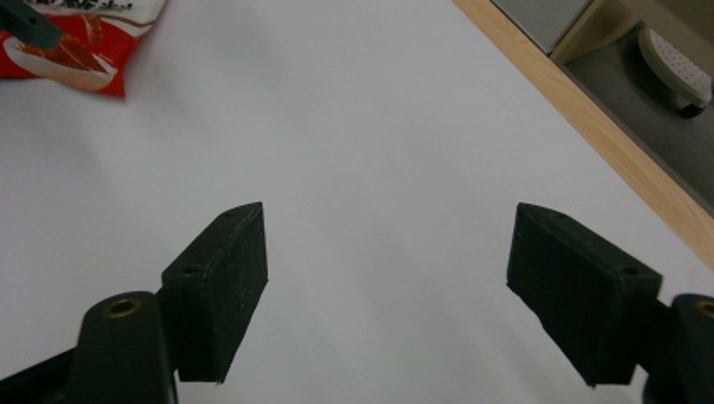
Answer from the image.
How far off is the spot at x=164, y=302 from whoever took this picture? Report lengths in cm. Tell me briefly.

The camera is separated from the spot at x=164, y=302 by 6.6cm.

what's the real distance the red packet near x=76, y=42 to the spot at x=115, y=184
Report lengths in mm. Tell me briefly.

distance from the red packet near x=76, y=42 to the spot at x=115, y=184 is roughly 110mm

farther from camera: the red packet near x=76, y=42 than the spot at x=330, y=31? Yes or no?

no

